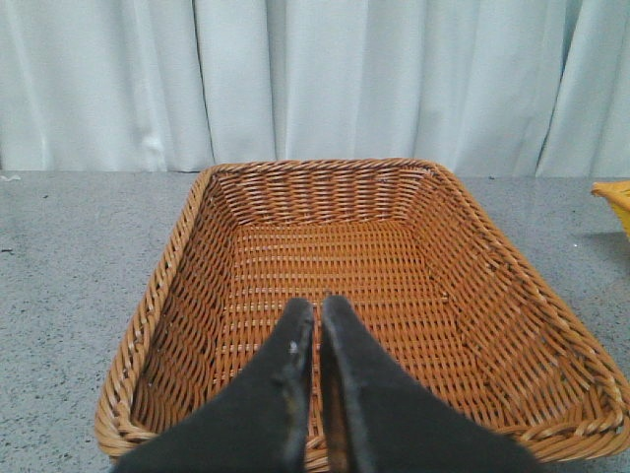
Query: Looking at the gripper, is the brown wicker basket near x=197, y=236 off to its left or its right?
Result: Left
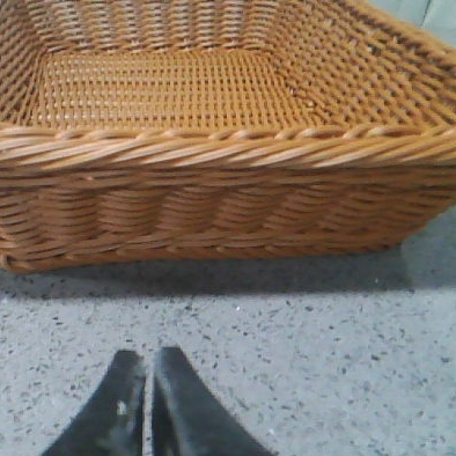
Query: Looking at the gripper, is the brown basket near x=181, y=152 off to its left or its right?
Result: Right
